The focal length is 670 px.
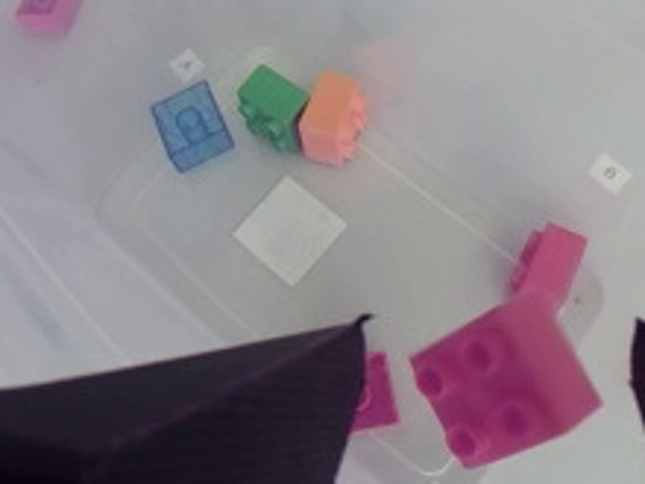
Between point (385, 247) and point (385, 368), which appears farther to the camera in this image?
point (385, 247)

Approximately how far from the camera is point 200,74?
357 mm

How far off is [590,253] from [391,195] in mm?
98

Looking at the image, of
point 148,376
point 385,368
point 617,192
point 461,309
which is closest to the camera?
point 148,376

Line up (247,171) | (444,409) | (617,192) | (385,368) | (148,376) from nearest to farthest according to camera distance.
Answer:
(148,376) < (444,409) < (617,192) < (385,368) < (247,171)

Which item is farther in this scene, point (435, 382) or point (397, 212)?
point (397, 212)

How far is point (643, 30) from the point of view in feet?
0.550

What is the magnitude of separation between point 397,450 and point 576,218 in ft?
0.419

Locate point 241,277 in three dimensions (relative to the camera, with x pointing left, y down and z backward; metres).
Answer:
(0.039, 0.017, -0.315)

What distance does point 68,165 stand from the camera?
13.66 inches

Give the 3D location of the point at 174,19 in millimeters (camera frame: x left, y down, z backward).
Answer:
(78, -107, -316)

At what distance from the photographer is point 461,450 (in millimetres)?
158

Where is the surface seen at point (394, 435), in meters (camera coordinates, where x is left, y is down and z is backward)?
(-0.028, 0.085, -0.285)

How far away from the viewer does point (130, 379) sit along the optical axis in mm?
78

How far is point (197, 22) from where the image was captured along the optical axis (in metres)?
0.331

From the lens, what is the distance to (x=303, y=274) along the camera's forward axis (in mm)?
312

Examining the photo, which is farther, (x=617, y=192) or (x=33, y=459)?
(x=617, y=192)

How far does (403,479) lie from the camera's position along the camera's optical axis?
27.9 centimetres

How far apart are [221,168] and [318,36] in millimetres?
82

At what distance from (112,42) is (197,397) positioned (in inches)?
10.54

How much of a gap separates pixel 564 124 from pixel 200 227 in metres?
0.181

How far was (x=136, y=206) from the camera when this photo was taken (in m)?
0.335

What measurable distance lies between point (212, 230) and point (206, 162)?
3.7 cm
